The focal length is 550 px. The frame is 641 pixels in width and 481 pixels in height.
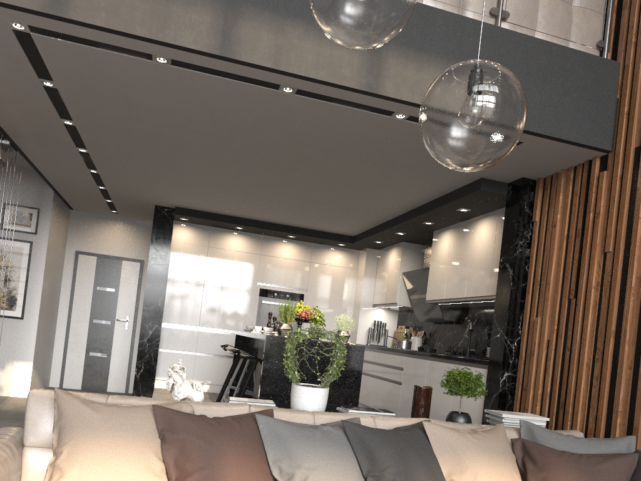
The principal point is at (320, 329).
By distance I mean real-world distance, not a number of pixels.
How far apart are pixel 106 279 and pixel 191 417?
21.7ft

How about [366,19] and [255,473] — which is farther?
[255,473]

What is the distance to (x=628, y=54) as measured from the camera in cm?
361

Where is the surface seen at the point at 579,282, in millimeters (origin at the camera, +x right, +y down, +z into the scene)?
(1802, -326, 3805)

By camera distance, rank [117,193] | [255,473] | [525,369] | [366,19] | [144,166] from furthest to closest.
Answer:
[117,193] → [144,166] → [525,369] → [255,473] → [366,19]

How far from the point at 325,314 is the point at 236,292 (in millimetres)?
1339

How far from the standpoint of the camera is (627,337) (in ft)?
11.0

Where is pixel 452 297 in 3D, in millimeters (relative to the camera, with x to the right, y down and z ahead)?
(1372, -333, 5707)

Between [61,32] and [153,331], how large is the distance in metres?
4.57

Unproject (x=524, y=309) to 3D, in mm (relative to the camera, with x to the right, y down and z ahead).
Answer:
(1642, -167, 4417)

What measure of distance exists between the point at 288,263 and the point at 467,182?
3671mm

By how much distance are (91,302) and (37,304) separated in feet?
4.18

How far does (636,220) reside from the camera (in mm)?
3382

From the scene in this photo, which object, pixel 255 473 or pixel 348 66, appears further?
pixel 348 66

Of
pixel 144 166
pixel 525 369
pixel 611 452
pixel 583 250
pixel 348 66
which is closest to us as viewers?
pixel 611 452

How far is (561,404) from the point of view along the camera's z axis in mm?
3870

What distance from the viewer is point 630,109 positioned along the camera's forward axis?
3540 mm

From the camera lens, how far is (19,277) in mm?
6876

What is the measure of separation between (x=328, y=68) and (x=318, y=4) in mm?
2162

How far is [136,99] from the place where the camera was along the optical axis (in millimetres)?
3729

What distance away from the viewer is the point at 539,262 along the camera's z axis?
4270 millimetres

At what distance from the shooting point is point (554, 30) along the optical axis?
3631 mm

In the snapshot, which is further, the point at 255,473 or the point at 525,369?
the point at 525,369
